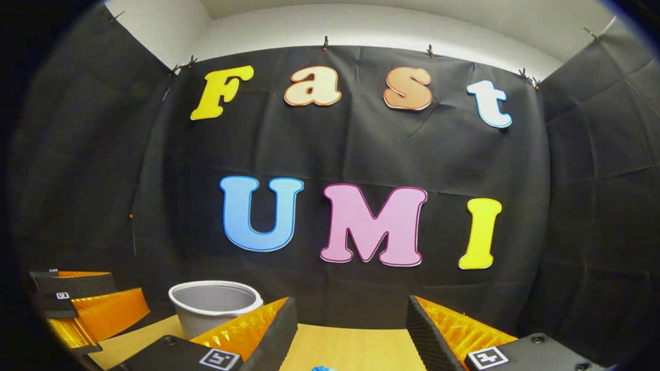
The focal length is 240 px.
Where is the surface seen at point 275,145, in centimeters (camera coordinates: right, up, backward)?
(-19.5, 16.5, -81.8)

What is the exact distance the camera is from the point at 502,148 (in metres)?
0.76

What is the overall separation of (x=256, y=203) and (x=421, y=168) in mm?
588

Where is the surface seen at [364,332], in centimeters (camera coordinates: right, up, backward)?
(11.1, -57.6, -65.6)

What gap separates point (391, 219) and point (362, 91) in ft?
1.84

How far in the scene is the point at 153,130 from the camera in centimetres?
81.5

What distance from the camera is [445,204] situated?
0.74 meters

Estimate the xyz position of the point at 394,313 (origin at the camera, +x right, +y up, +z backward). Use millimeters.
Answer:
(219, -504, -680)

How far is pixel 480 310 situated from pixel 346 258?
1.988 feet

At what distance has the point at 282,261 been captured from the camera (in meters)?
0.74

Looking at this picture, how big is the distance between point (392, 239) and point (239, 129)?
72.4 centimetres

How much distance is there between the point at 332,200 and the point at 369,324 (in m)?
0.52

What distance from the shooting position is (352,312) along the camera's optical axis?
0.69 metres

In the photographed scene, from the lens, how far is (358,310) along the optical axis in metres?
0.69

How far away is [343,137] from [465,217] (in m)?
0.54

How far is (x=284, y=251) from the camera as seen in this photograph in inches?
29.42

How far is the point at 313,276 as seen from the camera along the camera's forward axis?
2.378 ft

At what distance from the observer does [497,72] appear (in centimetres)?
86.5
